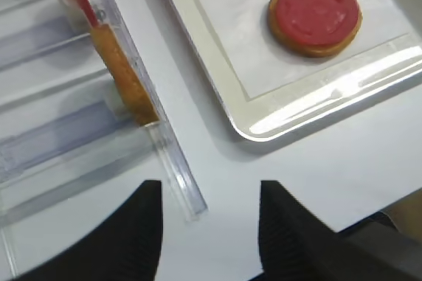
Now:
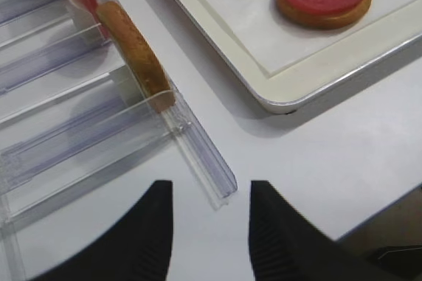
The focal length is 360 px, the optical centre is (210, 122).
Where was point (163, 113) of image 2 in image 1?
[146, 125]
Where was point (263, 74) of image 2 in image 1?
[243, 95]
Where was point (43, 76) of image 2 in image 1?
[30, 62]
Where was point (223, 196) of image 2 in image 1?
[195, 212]
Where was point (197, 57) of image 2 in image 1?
[184, 66]
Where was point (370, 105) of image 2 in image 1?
[331, 142]
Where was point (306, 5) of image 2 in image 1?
[295, 33]
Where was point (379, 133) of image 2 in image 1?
[332, 171]
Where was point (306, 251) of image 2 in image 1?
on the gripper
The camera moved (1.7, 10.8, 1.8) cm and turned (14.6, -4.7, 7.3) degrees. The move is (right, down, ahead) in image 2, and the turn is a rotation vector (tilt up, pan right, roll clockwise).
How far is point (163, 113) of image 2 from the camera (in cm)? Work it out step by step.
In image 1: (146, 125)
Lens distortion: small
With the camera's turn undone = (146, 125) rotated by (-14.6, 4.7, -7.3) degrees = (181, 225)
Disparity in y = 225 - 113 = 112 px
Pixels from centre = 225 - 122 = 103 px
Depth = (focal length · move down - pixels from centre · move ahead) / disparity = (360 · 10.8 - 103 · 1.8) / 112 = (3888 - 185.4) / 112 = 3702.6 / 112 = 33.1 cm
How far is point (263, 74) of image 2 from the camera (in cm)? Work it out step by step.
In image 1: (243, 95)
Lens distortion: small
With the camera's turn undone = (243, 95) rotated by (-14.6, 4.7, -7.3) degrees = (276, 181)
Disparity in y = 181 - 74 = 107 px
Pixels from centre = 181 - 122 = 59 px
Depth = (focal length · move down - pixels from centre · move ahead) / disparity = (360 · 10.8 - 59 · 1.8) / 107 = (3888 - 106.2) / 107 = 3781.8 / 107 = 35.3 cm
